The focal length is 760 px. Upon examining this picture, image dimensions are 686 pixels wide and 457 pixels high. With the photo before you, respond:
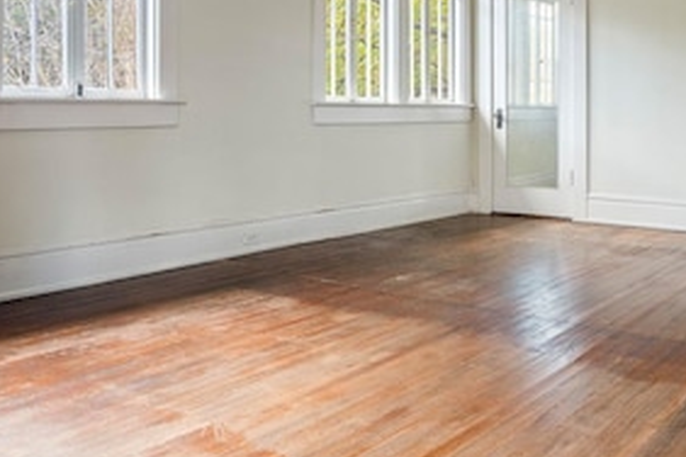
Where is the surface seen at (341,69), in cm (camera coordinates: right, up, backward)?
(0, 129, -601)

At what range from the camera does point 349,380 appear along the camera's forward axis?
2950 mm

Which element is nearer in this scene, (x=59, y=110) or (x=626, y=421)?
(x=626, y=421)

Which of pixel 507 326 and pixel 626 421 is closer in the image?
pixel 626 421

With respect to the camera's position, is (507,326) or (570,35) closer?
(507,326)

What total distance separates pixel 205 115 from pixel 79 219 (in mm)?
1032

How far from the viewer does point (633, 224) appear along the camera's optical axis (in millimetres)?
6389

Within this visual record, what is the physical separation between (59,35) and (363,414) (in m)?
2.89

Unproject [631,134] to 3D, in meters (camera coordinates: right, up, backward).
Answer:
(2.54, 0.82, -6.34)

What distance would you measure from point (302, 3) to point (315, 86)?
624mm

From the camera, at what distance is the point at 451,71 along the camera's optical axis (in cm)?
715

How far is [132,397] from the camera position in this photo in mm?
2866

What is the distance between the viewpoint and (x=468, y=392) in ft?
9.12

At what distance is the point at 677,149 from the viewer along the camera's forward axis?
609 cm

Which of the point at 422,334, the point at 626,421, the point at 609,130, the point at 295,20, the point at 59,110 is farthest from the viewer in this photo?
the point at 609,130

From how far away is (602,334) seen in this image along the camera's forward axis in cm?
340

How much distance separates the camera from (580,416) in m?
2.53

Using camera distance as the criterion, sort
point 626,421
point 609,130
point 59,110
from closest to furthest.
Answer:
point 626,421 → point 59,110 → point 609,130

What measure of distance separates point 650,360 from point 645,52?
13.1 feet

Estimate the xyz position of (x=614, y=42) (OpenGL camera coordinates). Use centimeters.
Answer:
(241, 165, -632)

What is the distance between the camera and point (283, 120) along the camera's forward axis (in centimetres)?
553

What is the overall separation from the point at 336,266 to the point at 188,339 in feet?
5.33

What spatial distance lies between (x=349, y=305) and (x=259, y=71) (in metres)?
2.06
